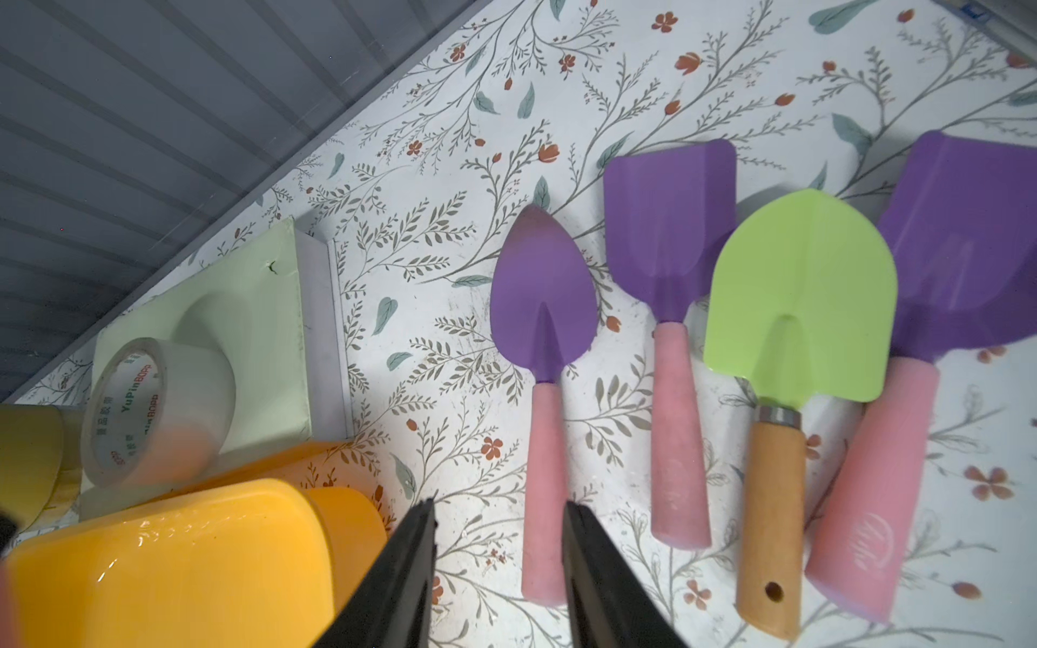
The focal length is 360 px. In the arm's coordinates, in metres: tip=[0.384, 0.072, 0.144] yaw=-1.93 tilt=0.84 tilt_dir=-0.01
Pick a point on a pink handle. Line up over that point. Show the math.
Pink handle: at (855, 563)
Where the gripper would land: (587, 481)
Gap right in the image ≈ 0.107 m
Gap up in the image ≈ -0.022 m
Image right, in the arm's axes = (cos(yaw), sin(yaw)) = (cos(-1.93), sin(-1.93)) = (-0.352, -0.936)
Image up, in the arm's axes = (-sin(yaw), cos(yaw)) = (0.936, -0.352)
Move = gap right × image right + gap up × image up = 0.107 × (-0.352, -0.936) + (-0.022) × (0.936, -0.352) = (-0.058, -0.092) m
New position = tip + move = (0.384, 0.072) + (-0.058, -0.092) = (0.326, -0.020) m
Length of the move = √((-0.058)² + (-0.092)²) = 0.109 m
Lined up before moving (within 0.02 m)? 0.109 ≥ 0.02, so no
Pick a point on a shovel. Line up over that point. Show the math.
Shovel: at (541, 291)
Where the gripper would land: (587, 481)
Gap right in the image ≈ -0.021 m
Gap up in the image ≈ 0.110 m
Image right, in the arm's axes = (cos(yaw), sin(yaw)) = (cos(-1.93), sin(-1.93)) = (-0.352, -0.936)
Image up, in the arm's axes = (-sin(yaw), cos(yaw)) = (0.936, -0.352)
Move = gap right × image right + gap up × image up = -0.021 × (-0.352, -0.936) + 0.110 × (0.936, -0.352) = (0.110, -0.019) m
New position = tip + move = (0.384, 0.072) + (0.110, -0.019) = (0.494, 0.053) m
Length of the move = √(0.110² + (-0.019)²) = 0.112 m
Lined up before moving (within 0.02 m)? 0.112 ≥ 0.02, so no
